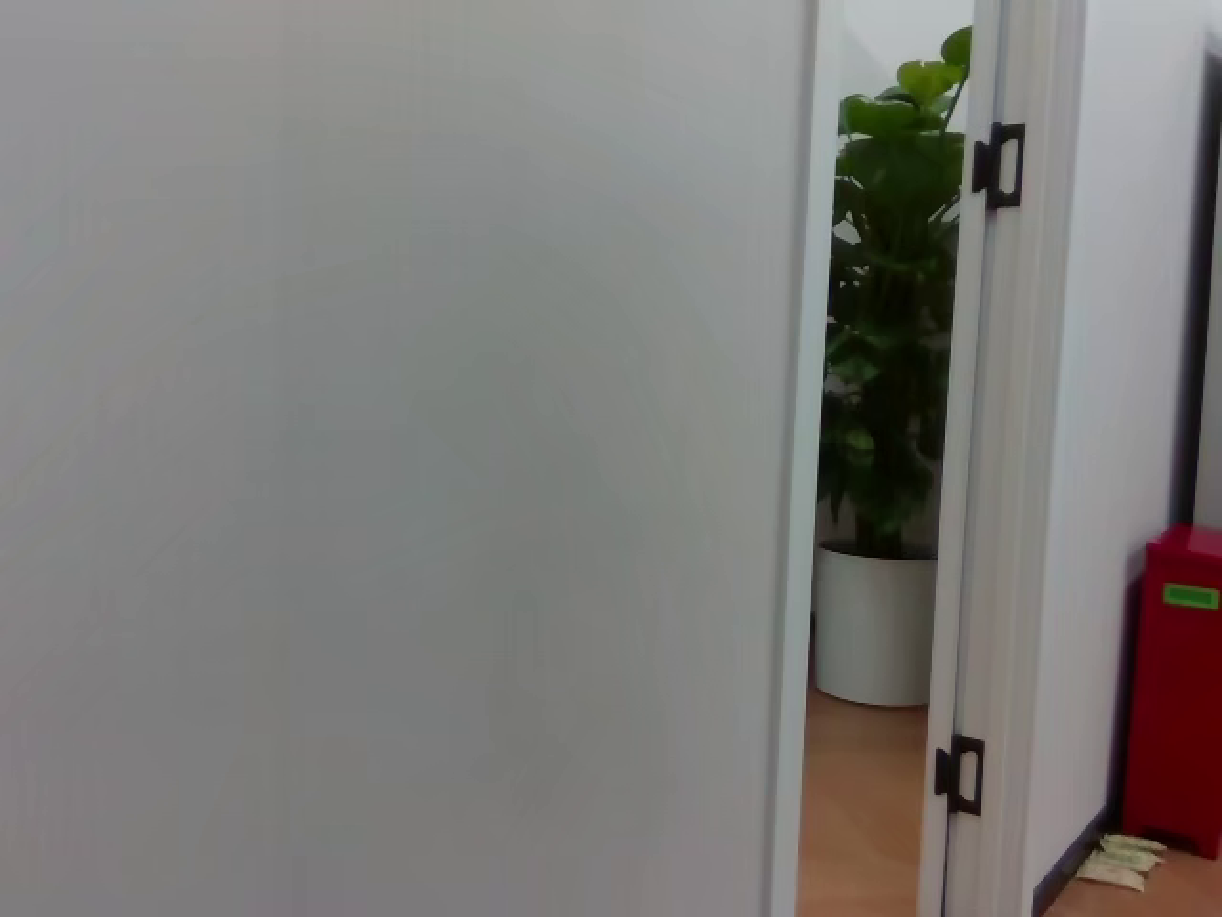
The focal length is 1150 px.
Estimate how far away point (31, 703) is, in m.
0.50
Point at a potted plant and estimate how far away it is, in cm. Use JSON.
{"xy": [902, 151], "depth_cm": 241.9}
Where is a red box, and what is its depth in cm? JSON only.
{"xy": [1173, 778], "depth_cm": 215.3}
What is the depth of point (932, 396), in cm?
262.3
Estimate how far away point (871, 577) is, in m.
2.69
